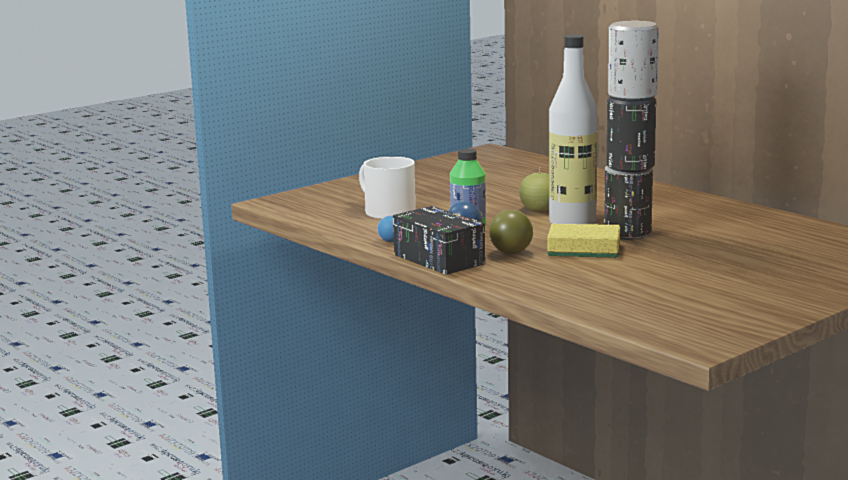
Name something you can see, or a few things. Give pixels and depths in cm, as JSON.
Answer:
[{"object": "sponge", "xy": [584, 240], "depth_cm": 207.6}, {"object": "can", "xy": [631, 134], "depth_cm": 209.8}]

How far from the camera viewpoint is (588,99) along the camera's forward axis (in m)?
2.186

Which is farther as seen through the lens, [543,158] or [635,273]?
[543,158]

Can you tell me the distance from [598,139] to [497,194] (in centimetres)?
31.5

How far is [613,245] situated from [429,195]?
46.4 centimetres

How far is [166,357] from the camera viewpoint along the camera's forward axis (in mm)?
3564

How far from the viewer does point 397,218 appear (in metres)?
2.091

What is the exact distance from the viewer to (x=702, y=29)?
7.878 ft

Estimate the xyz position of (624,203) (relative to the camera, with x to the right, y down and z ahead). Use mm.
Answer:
(308, -56, 2139)

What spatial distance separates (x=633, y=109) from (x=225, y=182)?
2.565 ft

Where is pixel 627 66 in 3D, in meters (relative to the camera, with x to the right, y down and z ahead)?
(0.304, -0.259, 2.075)

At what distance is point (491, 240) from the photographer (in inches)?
82.57

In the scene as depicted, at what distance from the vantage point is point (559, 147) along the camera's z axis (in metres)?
2.202

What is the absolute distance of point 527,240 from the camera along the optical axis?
208.3cm

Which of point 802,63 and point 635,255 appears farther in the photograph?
point 802,63

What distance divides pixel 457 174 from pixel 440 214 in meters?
0.143

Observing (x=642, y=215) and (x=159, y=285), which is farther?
(x=159, y=285)

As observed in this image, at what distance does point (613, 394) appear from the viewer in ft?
9.066
